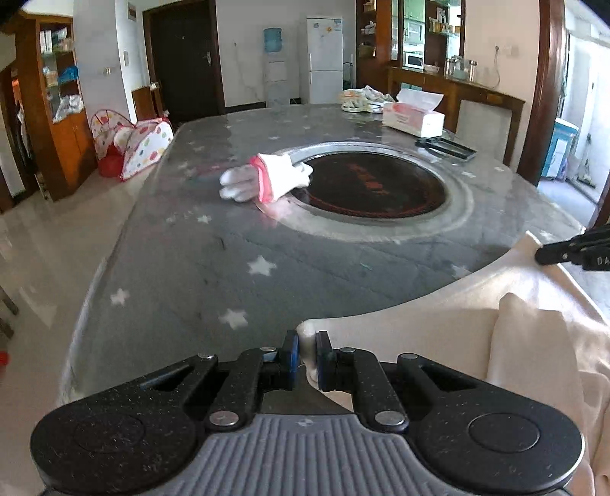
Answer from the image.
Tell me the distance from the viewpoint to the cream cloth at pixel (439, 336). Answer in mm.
I'd estimate 174 millimeters.
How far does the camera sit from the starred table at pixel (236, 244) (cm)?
That's 27.7 centimeters.
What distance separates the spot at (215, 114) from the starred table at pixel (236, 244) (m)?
roughly 4.268 meters
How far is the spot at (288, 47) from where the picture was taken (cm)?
314.0 centimeters.
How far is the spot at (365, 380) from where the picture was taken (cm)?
Close to 7.7 centimeters.
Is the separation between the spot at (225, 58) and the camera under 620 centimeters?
Yep.
